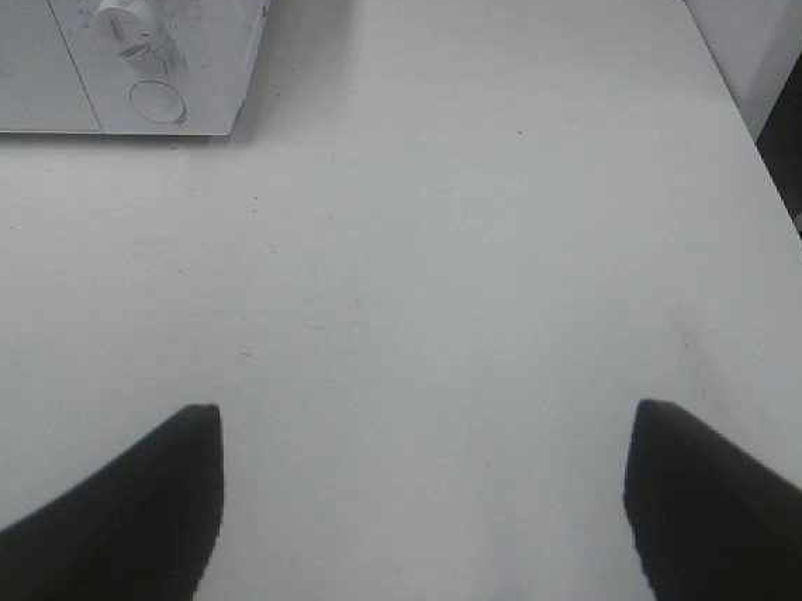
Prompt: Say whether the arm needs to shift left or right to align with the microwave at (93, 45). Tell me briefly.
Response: Should be left.

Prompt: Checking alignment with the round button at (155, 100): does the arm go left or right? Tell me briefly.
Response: My answer: left.

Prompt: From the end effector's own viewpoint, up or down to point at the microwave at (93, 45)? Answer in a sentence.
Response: Camera frame says up.

